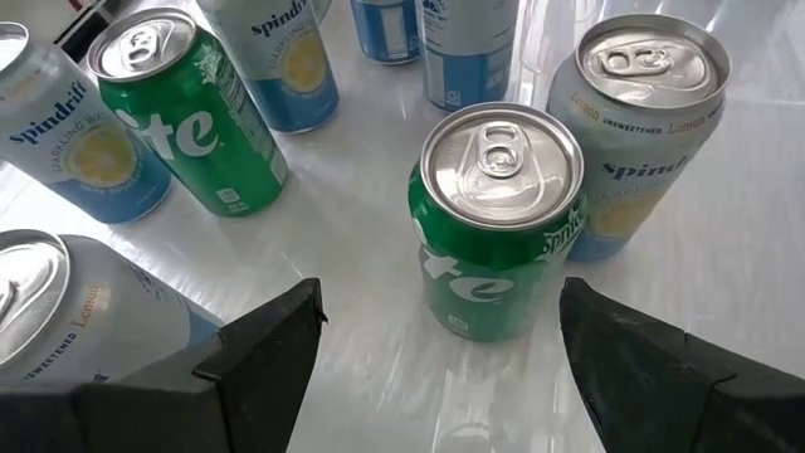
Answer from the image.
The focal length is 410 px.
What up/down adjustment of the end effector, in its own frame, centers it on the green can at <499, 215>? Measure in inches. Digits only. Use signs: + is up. +0.6
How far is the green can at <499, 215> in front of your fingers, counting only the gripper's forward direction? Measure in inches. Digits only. 1.2
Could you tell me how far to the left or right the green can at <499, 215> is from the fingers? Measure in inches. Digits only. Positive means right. +0.8
